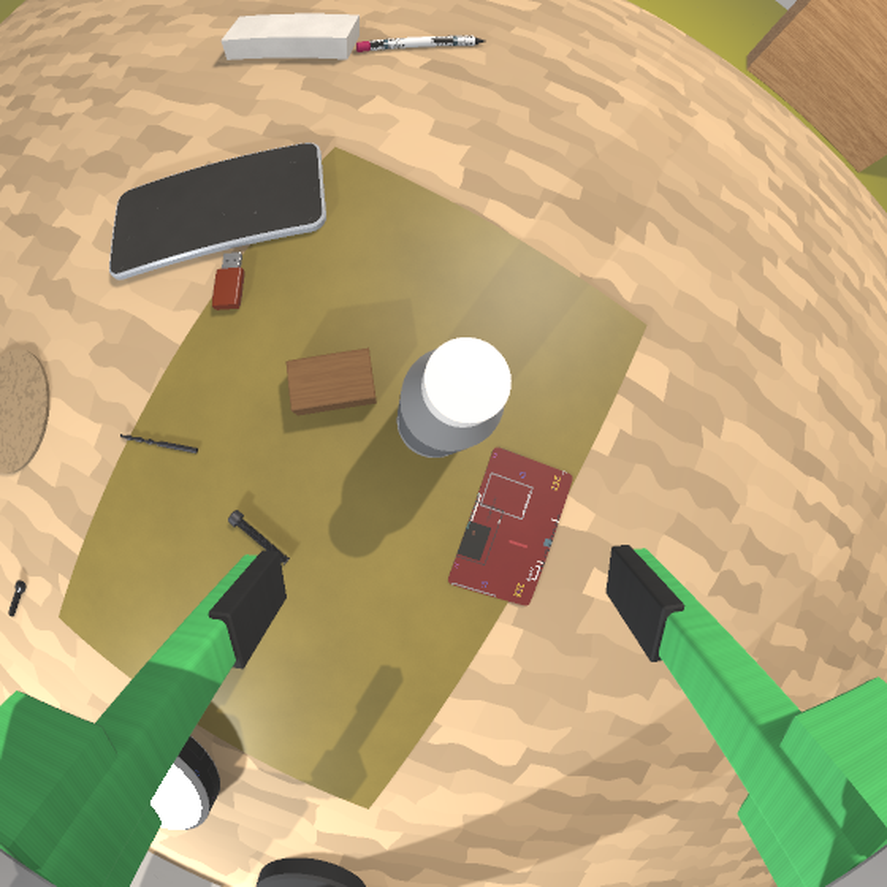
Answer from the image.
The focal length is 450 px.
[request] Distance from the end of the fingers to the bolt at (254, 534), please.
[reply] 169 mm
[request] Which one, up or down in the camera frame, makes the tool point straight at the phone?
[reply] up
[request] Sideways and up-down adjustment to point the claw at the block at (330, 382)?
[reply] 61 mm to the left / 41 mm up
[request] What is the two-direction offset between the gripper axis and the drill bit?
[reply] 171 mm to the left / 8 mm up
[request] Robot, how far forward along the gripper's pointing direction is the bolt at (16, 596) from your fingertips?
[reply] 83 mm
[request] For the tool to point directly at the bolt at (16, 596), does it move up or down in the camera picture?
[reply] down
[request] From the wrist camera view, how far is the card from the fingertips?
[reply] 158 mm
